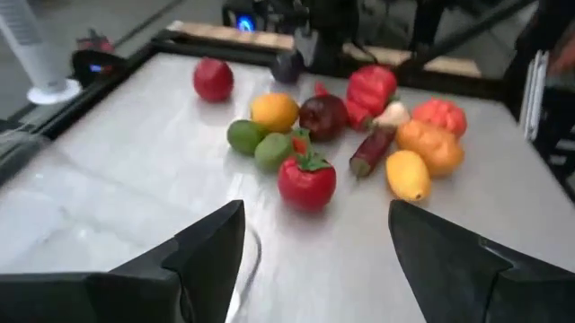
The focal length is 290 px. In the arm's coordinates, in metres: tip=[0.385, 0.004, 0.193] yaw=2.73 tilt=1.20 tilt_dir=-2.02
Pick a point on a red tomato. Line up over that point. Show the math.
Red tomato: at (306, 179)
Going straight down, the gripper lands: below the image
Offset right in the image ~ 0.019 m
Offset up in the image ~ 0.157 m
Image right, in the arm's axes = (cos(yaw), sin(yaw)) = (cos(2.73), sin(2.73)) = (-0.916, 0.400)
Image up, in the arm's axes = (-sin(yaw), cos(yaw)) = (-0.400, -0.916)
Move = offset right * image right + offset up * image up = 0.019 * (-0.916, 0.400) + 0.157 * (-0.400, -0.916) = (-0.080, -0.136) m
New position = tip + move = (0.385, 0.004) + (-0.080, -0.136) = (0.305, -0.132) m
Distance to move = sqrt((-0.080)**2 + (-0.136)**2) = 0.158 m
Already lined up (within 0.02 m)? 0.158 >= 0.02, so no
